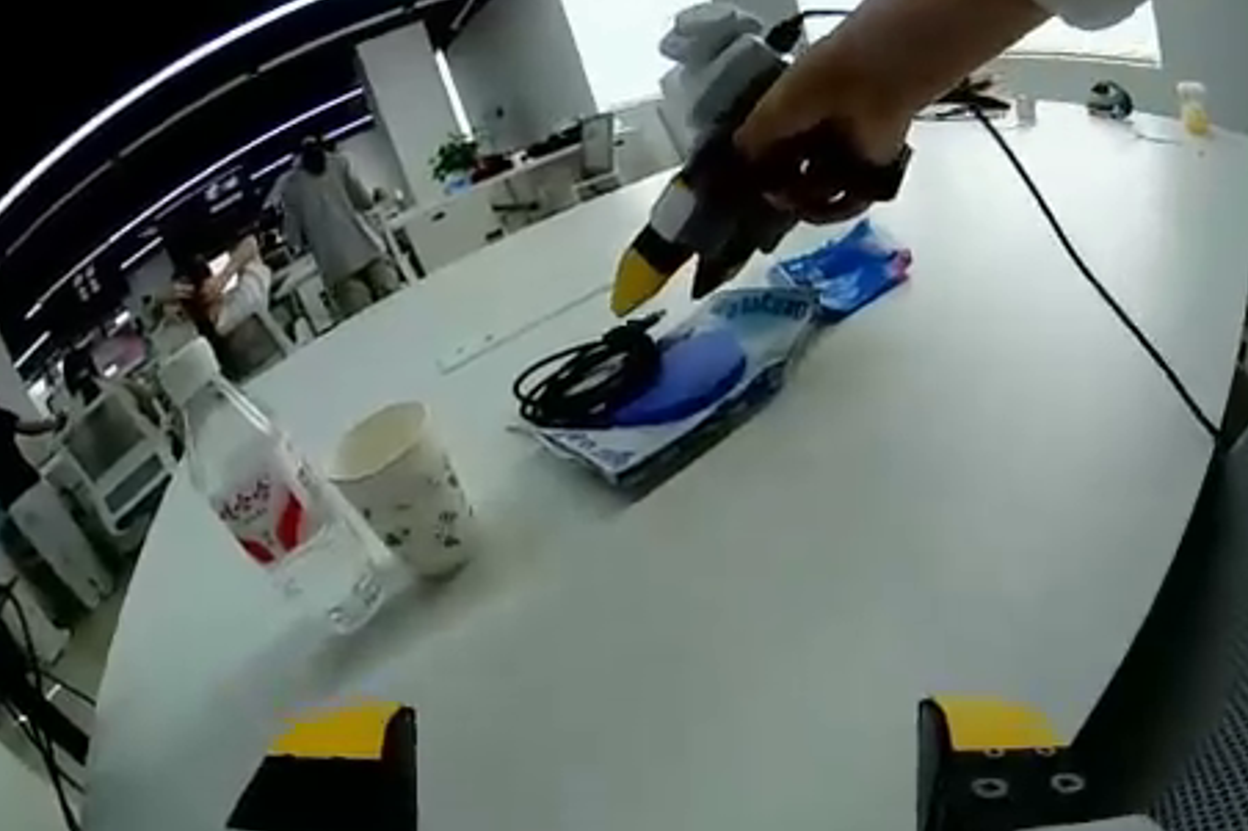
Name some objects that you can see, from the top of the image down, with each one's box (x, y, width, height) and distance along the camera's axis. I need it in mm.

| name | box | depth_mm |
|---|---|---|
| green potted plant | [431, 135, 49, 50] | 3231 |
| blue plastic wrapper | [770, 221, 141, 102] | 455 |
| blue and white package | [525, 287, 295, 202] | 404 |
| coiled black cable | [514, 312, 146, 116] | 403 |
| blue round object | [613, 329, 135, 96] | 383 |
| clear plastic bottle | [160, 340, 224, 292] | 236 |
| white patterned paper cup | [329, 403, 146, 174] | 254 |

